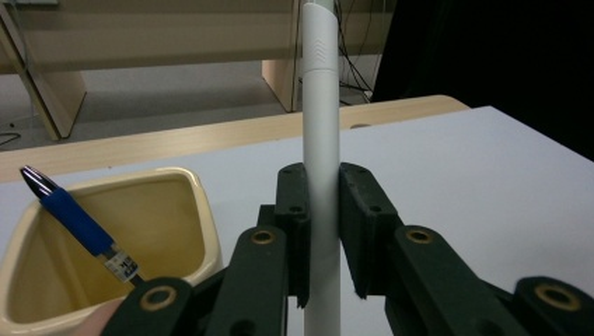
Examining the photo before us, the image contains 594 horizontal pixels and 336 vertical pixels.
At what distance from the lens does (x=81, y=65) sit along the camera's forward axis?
1.392 m

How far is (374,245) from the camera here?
0.071 m

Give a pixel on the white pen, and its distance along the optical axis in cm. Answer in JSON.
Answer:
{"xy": [321, 126], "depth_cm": 9.2}

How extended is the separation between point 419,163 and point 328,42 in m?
0.331

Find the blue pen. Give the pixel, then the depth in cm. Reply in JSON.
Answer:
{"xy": [74, 216], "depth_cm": 15.0}

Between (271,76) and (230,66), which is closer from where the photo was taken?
(271,76)

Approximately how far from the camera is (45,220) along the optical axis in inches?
5.87

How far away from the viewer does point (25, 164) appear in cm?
37.0

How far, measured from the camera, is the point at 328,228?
0.094 meters

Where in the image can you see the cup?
[195,210]

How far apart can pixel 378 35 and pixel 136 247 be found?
1.812 metres

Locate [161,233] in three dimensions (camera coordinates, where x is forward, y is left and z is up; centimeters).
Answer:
(19.2, 8.5, -4.1)

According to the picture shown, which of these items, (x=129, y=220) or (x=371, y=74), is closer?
(x=129, y=220)

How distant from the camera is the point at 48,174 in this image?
0.359 m

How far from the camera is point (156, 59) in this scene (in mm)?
1474

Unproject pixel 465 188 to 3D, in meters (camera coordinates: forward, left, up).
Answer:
(0.360, -0.202, -0.024)

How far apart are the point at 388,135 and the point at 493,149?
0.493ft

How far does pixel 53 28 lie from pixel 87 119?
534 millimetres

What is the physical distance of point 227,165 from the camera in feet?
1.190
